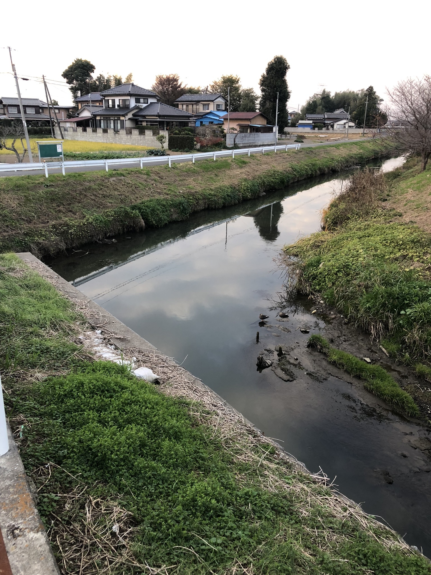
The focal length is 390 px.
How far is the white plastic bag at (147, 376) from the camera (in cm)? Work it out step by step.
Opposite edges: (135, 369), (158, 379)
Real span ~ 34.8 cm
Span in pixels = sqrt((158 - 135)**2 + (379 - 369)**2) = 25 px
Depth = focal length * real span / span in pixels = 390 * 34.8 / 25 = 542.9 cm
